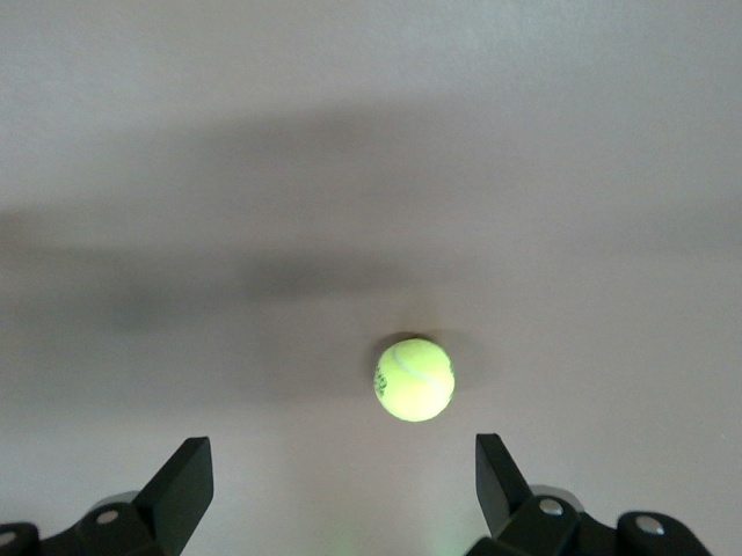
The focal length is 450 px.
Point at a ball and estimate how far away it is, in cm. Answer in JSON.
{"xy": [414, 378], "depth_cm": 35.0}
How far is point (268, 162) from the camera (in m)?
0.34
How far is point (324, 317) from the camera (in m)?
0.39
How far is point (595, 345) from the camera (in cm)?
38.4
